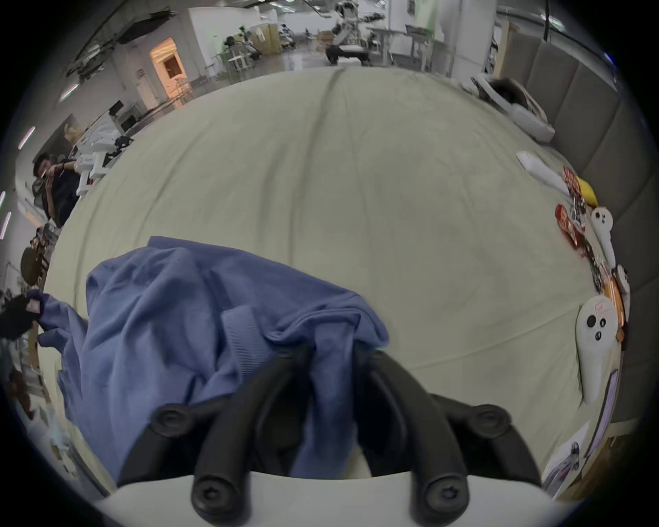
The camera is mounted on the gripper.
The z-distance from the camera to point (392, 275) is twelve centimetres.
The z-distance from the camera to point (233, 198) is sixteen centimetres.
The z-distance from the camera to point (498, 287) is eleven centimetres.
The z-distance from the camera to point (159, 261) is thirteen centimetres.
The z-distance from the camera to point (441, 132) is nineteen centimetres.
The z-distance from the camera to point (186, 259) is thirteen centimetres.
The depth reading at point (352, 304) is eleven centimetres.
